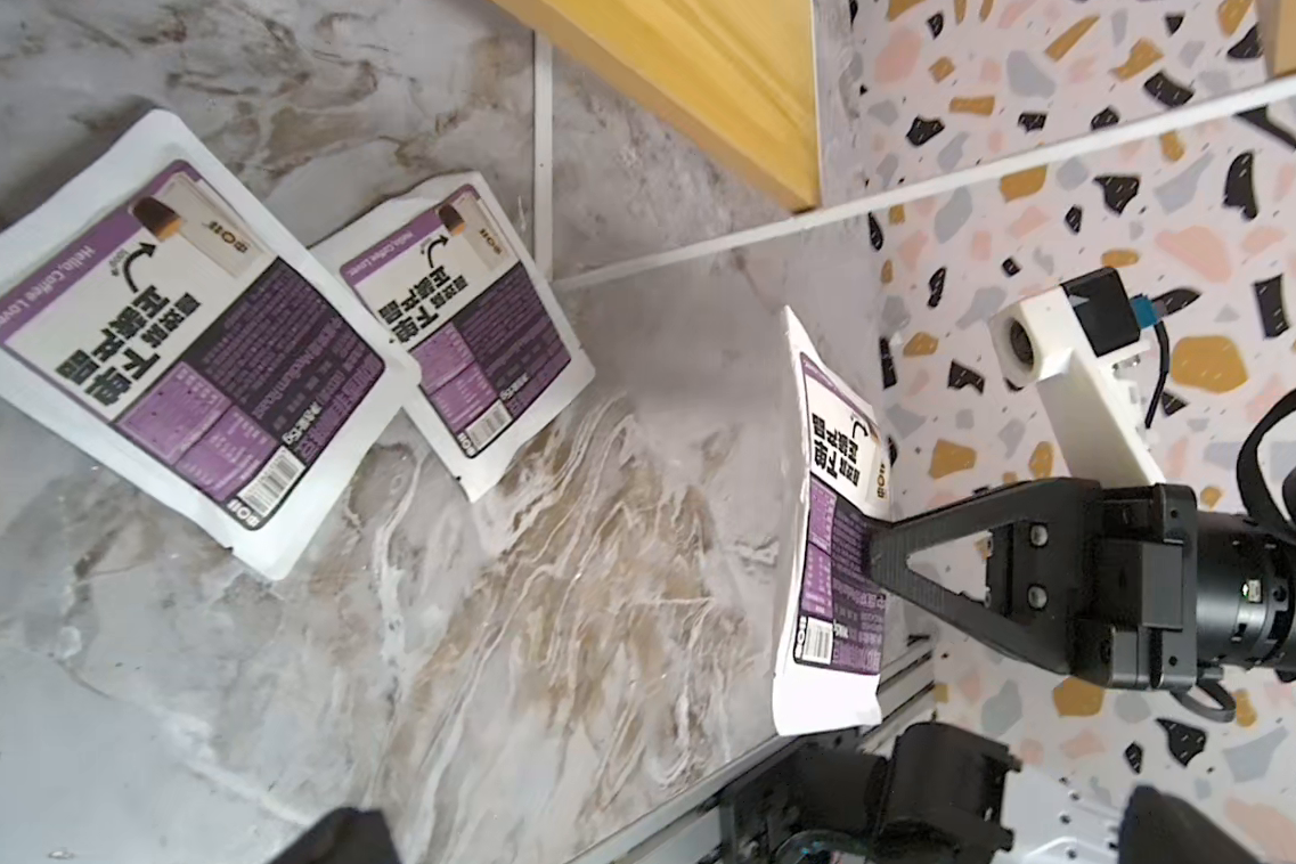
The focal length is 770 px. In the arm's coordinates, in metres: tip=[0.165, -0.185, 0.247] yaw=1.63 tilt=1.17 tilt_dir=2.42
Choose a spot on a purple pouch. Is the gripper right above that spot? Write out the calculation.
Purple pouch: at (831, 521)
Spot straight below the gripper: (31, 712)
Gap right in the picture ~ 0.133 m
Gap up in the picture ~ 0.051 m
Picture right, in the arm's axes = (cos(yaw), sin(yaw)) = (cos(1.63), sin(1.63)) = (-0.059, 0.998)
Picture up, in the arm's axes = (-sin(yaw), cos(yaw)) = (-0.998, -0.059)
Move = gap right * picture right + gap up * picture up = 0.133 * (-0.059, 0.998) + 0.051 * (-0.998, -0.059) = (-0.059, 0.130) m
Goal = tip + move = (0.165, -0.185) + (-0.059, 0.130) = (0.106, -0.055) m
Distance to move = sqrt((-0.059)**2 + 0.130**2) = 0.143 m
Lined up (within 0.02 m)? 0.143 >= 0.02, so no
